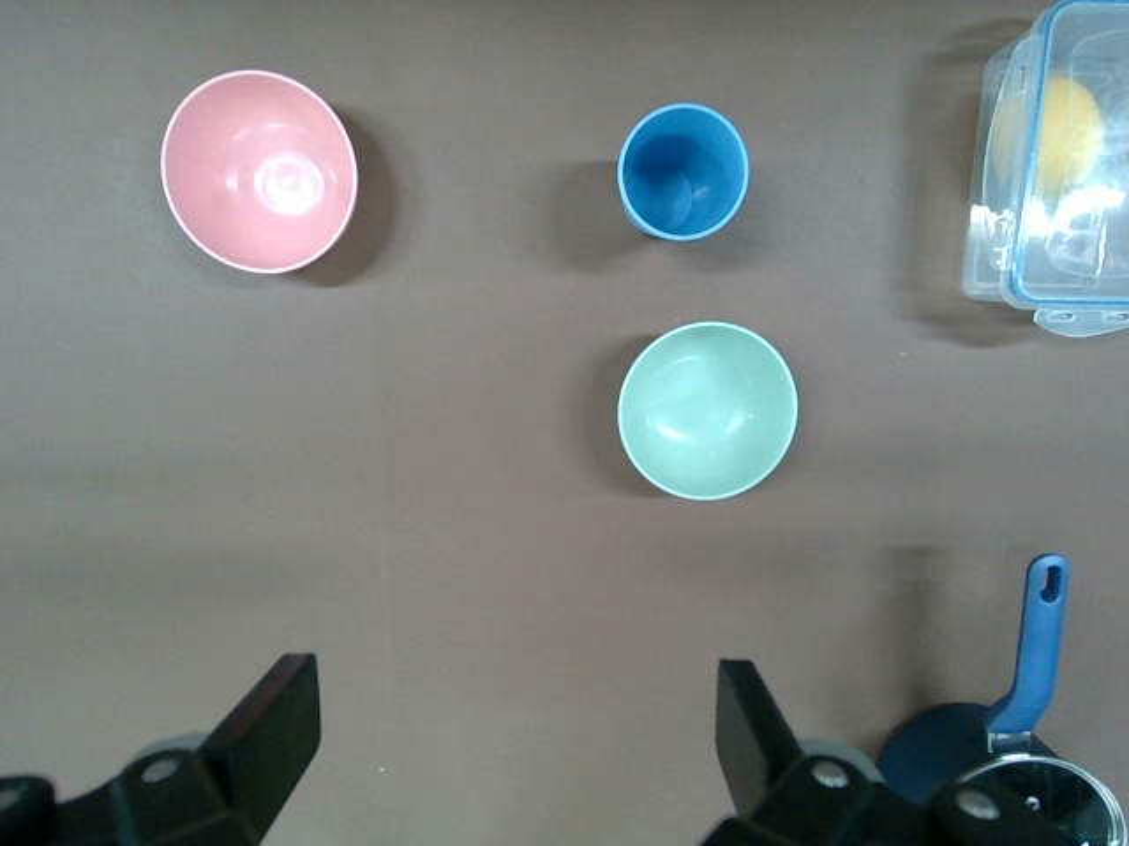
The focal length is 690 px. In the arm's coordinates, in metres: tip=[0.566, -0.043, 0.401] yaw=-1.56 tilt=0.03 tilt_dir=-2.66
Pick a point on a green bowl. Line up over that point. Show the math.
Green bowl: at (710, 408)
Going straight down, the gripper lands at: (543, 427)
Gap right in the image: about 0.136 m
Gap up in the image: about 0.014 m
Image right, in the arm's axes = (cos(yaw), sin(yaw)) = (cos(-1.56), sin(-1.56)) = (0.011, -1.000)
Image up, in the arm's axes = (-sin(yaw), cos(yaw)) = (1.000, 0.011)
Move = gap right * image right + gap up * image up = 0.136 * (0.011, -1.000) + 0.014 * (1.000, 0.011) = (0.015, -0.136) m
Target = tip + move = (0.566, -0.043) + (0.015, -0.136) = (0.581, -0.179) m
Distance to move = sqrt(0.015^2 + (-0.136)^2) = 0.137 m
Lined up to begin with (within 0.02 m)? 0.137 >= 0.02, so no
